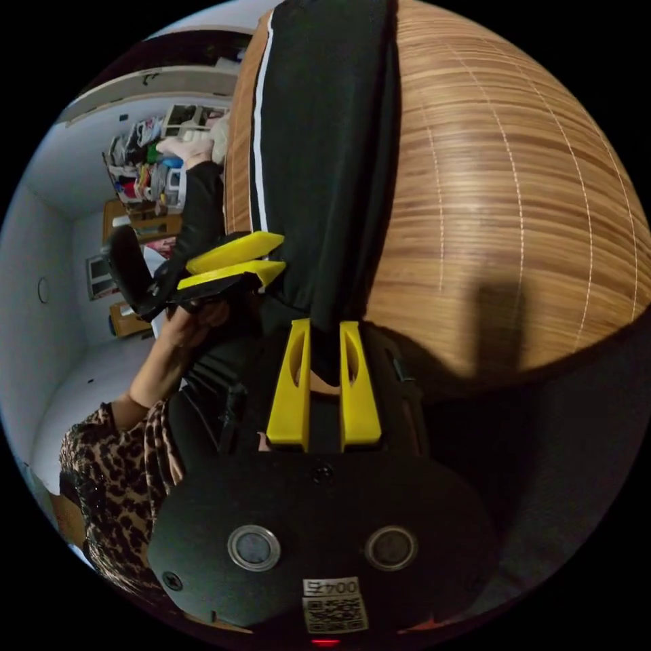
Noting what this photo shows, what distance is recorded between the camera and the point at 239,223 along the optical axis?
318 millimetres

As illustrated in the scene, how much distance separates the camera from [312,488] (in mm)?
41

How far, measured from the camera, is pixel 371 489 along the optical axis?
4.1 centimetres

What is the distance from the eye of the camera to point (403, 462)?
0.047 metres

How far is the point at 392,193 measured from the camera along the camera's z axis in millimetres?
136

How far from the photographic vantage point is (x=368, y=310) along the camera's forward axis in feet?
0.638

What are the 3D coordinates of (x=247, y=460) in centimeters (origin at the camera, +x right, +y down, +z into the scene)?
(-2.5, 4.0, 4.7)

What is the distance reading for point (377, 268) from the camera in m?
0.174

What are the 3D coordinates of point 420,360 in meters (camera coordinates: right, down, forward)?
(0.088, 0.028, 0.167)

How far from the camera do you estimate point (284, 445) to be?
0.059m

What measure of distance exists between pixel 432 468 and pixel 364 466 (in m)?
0.023

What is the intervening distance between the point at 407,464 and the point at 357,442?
0.020 m

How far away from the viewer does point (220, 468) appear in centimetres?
4.4

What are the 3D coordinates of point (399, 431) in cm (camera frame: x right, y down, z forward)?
(2.7, 3.7, 6.2)

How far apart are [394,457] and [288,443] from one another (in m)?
0.036
